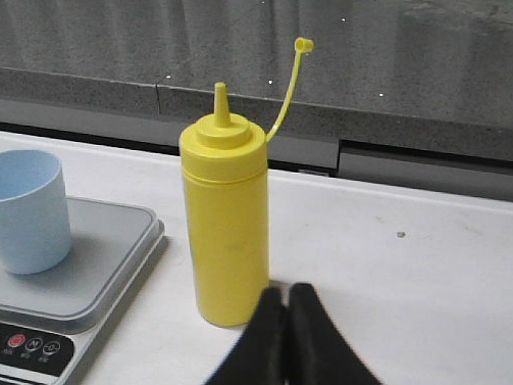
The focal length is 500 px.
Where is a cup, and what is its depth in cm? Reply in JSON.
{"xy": [22, 209], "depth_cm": 37.1}
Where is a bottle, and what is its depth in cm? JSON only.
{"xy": [222, 147], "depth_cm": 32.6}
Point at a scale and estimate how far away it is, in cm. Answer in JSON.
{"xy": [32, 326], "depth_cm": 38.7}
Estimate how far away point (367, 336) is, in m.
0.414
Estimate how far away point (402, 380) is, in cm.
38.0
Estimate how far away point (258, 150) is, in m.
0.331
